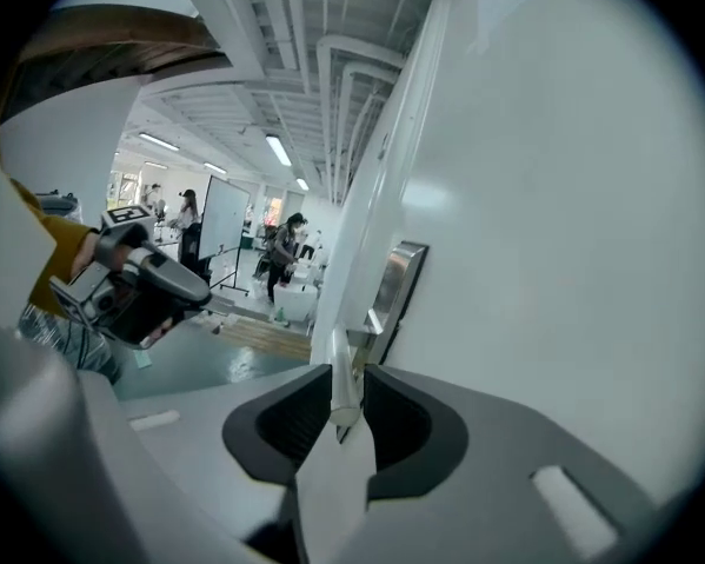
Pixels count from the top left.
What is the distance between the camera and pixel (221, 221)? Answer: about 179.2 centimeters
Give me the range from the camera to the door handle seen at (345, 380). Answer: about 12.8 centimeters
Is the lock plate seen at (396, 292) nearer to the camera than pixel (258, 400), or the other way round? Answer: pixel (258, 400)
Give me the depth of pixel (275, 150). Answer: about 230.1 centimeters
Give me the depth of pixel (191, 239). Answer: about 180.4 centimeters
From the camera, how far is pixel (393, 258)? Answer: about 21.7 centimeters
Depth to pixel (424, 299), please. Answer: about 15.0 centimeters
Estimate the distance that separates pixel (424, 299) and the door handle seen at (345, 380). Answer: about 9.5 centimeters
